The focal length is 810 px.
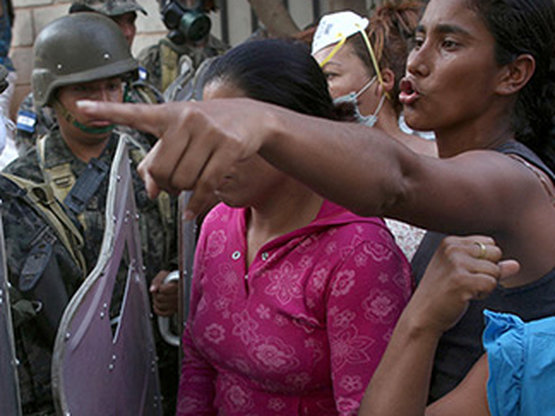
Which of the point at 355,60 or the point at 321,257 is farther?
the point at 355,60

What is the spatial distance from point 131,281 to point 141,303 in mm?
112

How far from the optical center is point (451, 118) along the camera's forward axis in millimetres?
1860

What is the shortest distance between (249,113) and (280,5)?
4.93m

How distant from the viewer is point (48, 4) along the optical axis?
24.4 ft

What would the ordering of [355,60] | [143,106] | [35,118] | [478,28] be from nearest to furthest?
1. [143,106]
2. [478,28]
3. [355,60]
4. [35,118]

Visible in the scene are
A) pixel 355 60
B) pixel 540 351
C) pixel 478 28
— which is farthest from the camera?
pixel 355 60

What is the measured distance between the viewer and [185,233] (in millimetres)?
2442

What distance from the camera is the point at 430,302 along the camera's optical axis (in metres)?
1.41

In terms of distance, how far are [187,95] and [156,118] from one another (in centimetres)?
358

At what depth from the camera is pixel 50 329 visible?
2044 millimetres

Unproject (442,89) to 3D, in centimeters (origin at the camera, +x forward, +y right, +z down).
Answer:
(183, 35, -25)

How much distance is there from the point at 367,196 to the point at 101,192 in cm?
163

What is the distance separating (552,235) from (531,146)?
0.40 metres

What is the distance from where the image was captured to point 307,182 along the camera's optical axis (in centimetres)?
119

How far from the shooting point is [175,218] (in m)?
3.10

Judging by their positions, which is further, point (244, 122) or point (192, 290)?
point (192, 290)

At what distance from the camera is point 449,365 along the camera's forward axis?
5.78 ft

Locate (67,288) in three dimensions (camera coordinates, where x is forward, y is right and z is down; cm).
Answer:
(222, -59, 23)

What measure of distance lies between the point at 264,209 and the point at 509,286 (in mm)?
556

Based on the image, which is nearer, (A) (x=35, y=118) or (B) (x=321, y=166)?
(B) (x=321, y=166)

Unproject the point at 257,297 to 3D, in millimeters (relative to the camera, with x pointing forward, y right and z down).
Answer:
(1798, -45, 199)

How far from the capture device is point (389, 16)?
317 cm
